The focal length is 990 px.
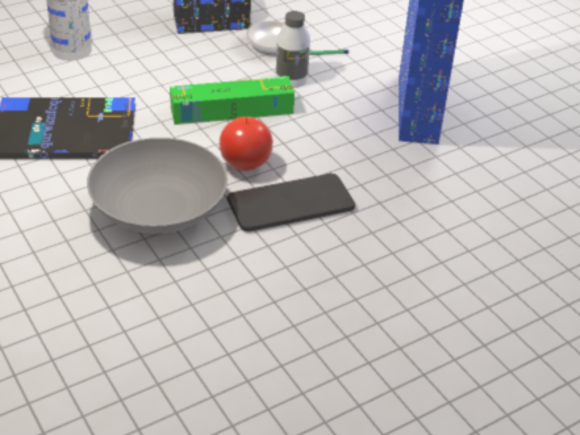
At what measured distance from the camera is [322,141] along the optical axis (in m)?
1.429

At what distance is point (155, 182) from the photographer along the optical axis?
52.49 inches

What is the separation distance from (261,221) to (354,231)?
121 mm

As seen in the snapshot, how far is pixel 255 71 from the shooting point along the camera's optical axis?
1560mm

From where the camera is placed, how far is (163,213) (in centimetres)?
128.7

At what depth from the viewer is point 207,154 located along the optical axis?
132.2cm

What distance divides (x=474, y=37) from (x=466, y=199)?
1.423ft

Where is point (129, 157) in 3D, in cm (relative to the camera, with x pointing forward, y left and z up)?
(133.0, 21.7, 8.2)

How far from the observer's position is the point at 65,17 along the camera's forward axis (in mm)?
1507

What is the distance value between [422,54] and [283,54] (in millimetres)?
247

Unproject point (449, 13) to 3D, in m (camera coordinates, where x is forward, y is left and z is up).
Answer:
(1.294, -0.209, 0.267)

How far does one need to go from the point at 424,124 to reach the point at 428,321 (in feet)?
1.150

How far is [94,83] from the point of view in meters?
1.514

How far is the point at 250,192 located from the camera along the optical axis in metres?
1.321
